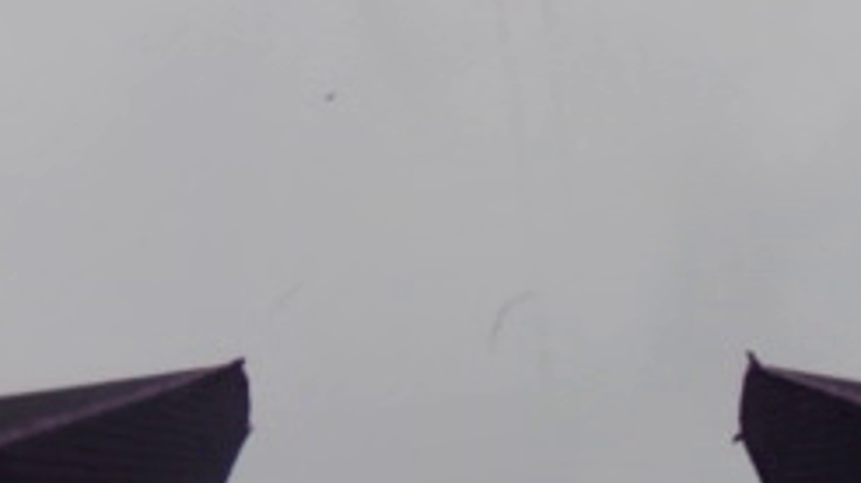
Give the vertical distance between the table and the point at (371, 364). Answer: 0.0cm
